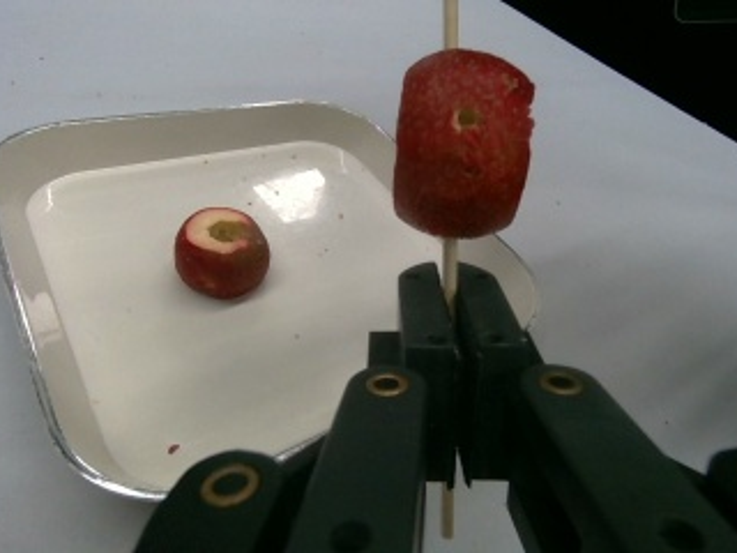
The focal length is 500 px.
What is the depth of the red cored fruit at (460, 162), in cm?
8.4
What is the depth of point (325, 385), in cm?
14.7
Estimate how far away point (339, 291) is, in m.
0.175
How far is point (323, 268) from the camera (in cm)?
18.1
